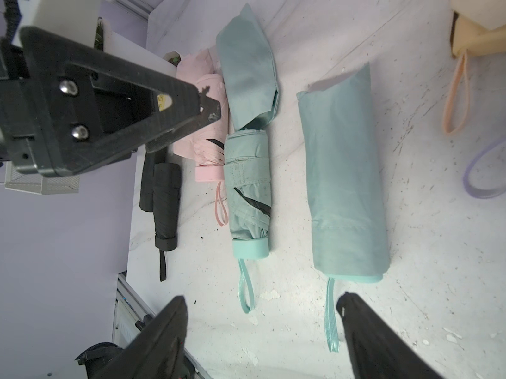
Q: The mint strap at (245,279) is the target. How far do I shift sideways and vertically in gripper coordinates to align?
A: left 2.9 centimetres; down 16.4 centimetres
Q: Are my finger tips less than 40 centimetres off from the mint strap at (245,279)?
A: yes
